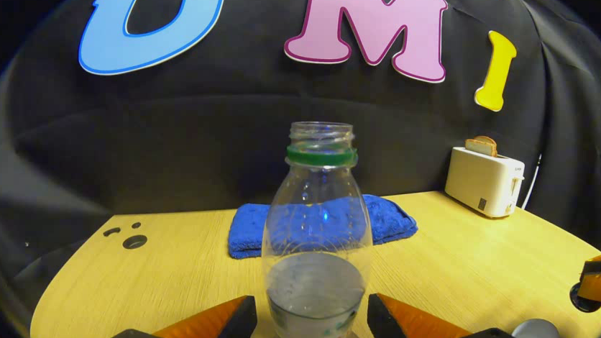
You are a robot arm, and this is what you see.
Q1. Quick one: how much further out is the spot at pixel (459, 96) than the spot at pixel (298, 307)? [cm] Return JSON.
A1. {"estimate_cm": 32.1}

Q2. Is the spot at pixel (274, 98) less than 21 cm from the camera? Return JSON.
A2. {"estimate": false}

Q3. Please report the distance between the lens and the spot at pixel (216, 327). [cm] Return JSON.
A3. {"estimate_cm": 9.2}

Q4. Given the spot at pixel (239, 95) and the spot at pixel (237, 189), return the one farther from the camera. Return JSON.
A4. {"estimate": "spot at pixel (237, 189)"}

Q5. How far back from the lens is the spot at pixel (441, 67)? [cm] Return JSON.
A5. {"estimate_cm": 37.4}

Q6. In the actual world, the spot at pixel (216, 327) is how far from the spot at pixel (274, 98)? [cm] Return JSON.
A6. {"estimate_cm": 34.7}

